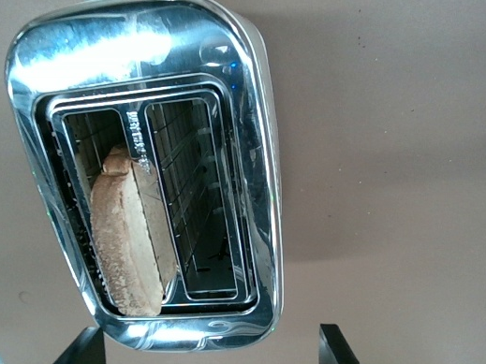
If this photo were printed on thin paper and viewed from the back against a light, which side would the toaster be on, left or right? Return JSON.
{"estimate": "right"}
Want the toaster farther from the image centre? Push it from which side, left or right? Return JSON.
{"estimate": "right"}
